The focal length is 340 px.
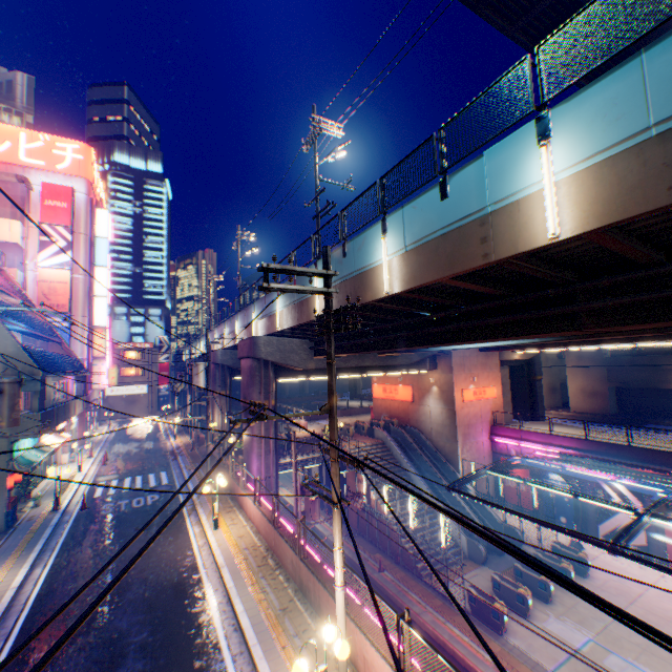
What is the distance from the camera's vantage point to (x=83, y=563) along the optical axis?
524 inches

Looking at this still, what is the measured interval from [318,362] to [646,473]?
19508 millimetres

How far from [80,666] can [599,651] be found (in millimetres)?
20165

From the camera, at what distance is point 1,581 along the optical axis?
1198cm

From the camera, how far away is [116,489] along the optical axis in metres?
21.6

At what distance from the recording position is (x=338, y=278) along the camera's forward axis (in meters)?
13.4

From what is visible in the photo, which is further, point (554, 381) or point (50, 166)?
point (554, 381)

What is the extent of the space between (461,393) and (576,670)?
17.9 m

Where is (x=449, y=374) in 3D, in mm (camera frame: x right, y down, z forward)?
(10013, 3368, 29531)

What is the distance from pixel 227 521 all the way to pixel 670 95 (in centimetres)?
1941

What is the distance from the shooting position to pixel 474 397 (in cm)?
3019

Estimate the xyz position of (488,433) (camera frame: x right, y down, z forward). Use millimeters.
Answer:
(14017, 8911, 30828)

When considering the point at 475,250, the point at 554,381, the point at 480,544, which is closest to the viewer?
the point at 475,250

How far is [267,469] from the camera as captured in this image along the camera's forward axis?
71.0 feet

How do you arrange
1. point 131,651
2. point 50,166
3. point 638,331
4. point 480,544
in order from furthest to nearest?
point 50,166, point 480,544, point 638,331, point 131,651

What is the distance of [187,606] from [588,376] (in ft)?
158

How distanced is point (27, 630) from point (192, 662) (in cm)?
558

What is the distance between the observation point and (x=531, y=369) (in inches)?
1455

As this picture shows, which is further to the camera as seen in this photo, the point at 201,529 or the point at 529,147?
the point at 201,529

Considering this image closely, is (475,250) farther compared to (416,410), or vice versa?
(416,410)

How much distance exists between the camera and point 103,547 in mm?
14453

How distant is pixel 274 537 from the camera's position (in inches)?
511

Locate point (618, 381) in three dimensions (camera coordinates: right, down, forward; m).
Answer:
(33.32, 5.38, 39.56)
